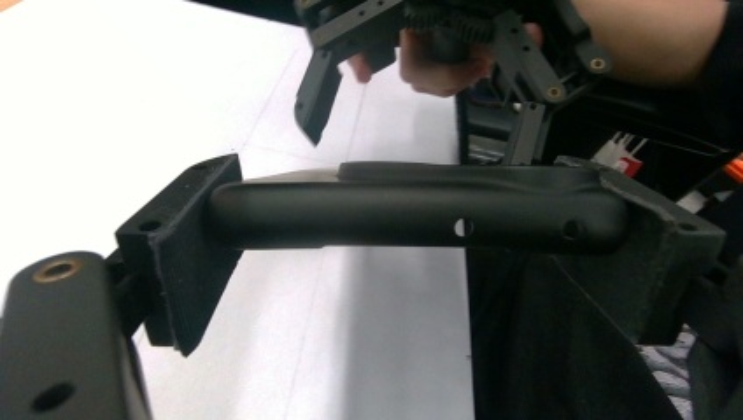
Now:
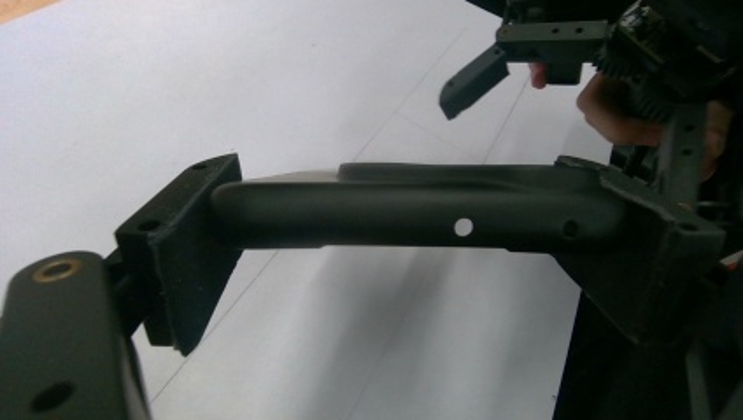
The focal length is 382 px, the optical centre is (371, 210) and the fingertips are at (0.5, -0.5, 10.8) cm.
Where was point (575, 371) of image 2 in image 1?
[480, 330]
